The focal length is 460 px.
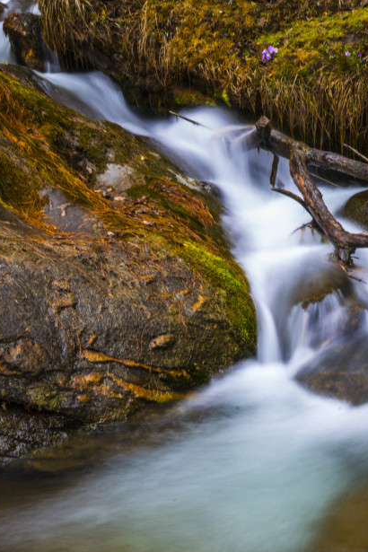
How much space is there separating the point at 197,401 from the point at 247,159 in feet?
14.3

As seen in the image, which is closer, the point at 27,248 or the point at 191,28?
the point at 27,248

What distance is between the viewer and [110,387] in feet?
9.38

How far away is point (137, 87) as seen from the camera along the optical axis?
7.48 meters

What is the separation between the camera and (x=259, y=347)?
3.69 metres

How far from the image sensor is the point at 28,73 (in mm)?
6326

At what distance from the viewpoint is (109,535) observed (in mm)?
2125

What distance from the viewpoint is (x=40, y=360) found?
2677 mm

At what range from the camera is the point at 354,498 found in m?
2.34

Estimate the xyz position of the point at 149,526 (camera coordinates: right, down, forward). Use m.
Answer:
(-0.18, 1.28, 2.21)

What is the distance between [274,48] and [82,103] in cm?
277

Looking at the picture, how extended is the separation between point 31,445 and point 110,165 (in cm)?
309

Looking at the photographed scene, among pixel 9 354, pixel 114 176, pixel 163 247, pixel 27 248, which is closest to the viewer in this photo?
pixel 9 354

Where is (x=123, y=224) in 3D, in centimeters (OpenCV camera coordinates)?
(-50, -40, 384)

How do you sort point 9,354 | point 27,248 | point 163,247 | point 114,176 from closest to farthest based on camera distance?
point 9,354, point 27,248, point 163,247, point 114,176

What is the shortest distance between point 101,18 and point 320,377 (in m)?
6.74

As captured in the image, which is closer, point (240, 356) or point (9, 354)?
point (9, 354)

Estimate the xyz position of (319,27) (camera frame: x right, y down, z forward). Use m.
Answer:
(1.90, -3.47, 7.07)

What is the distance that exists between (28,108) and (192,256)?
96.2 inches

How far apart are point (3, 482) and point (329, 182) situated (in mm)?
5309

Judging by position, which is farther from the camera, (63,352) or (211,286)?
(211,286)

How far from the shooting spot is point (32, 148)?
4.20m

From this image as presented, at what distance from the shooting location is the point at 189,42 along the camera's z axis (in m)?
7.19
